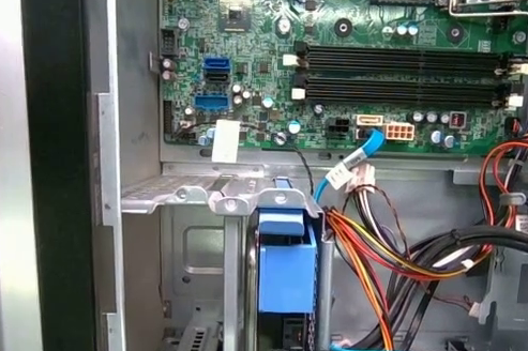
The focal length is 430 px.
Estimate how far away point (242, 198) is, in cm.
15.3
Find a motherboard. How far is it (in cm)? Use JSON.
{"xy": [317, 44], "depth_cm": 27.9}
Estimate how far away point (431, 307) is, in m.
0.33
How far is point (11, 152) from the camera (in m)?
0.31
